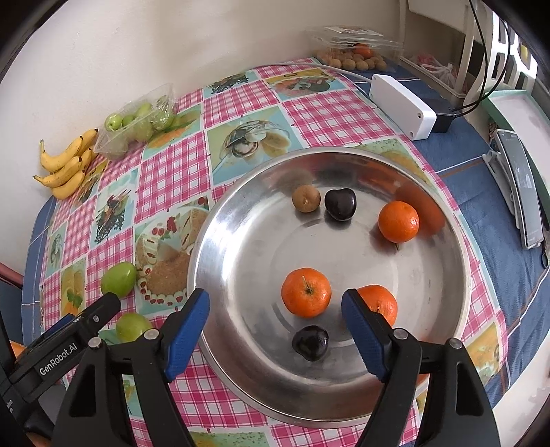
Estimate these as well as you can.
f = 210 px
Input: Suppose a robot labels objects in order along a horizontal pass, and the brown fruit at pixel x=306, y=197 gets a later label than the large green fruit at pixel x=119, y=280. Did it start at the left or right?
Output: left
Input: If a robot asked for the leftmost of the large green fruit at pixel x=119, y=280 and the brown fruit at pixel x=306, y=197 picked the large green fruit at pixel x=119, y=280, did it make a mistake?
Output: no
